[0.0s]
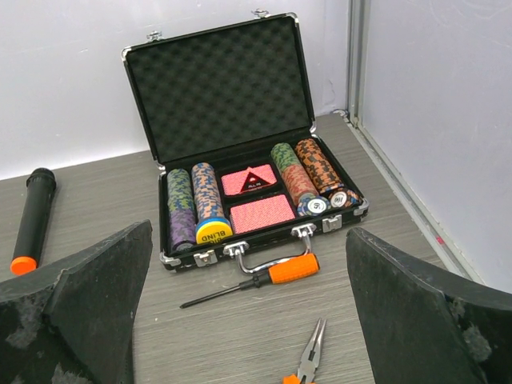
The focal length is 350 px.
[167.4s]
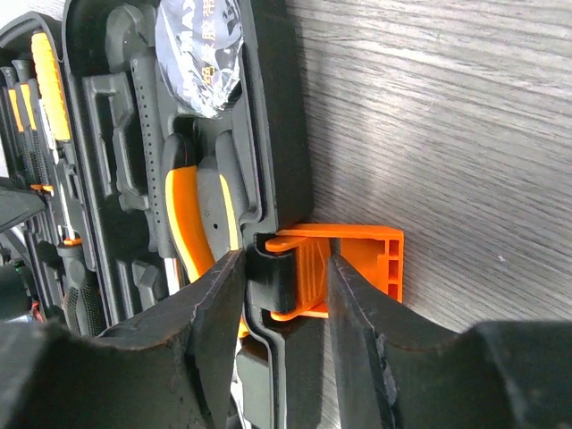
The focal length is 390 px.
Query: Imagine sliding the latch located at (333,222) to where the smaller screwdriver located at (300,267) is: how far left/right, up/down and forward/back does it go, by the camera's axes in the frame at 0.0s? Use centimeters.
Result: 5.0 centimeters left, 5.5 centimeters down, 3.6 centimeters back
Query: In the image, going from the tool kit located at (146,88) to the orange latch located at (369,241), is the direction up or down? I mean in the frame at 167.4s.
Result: down
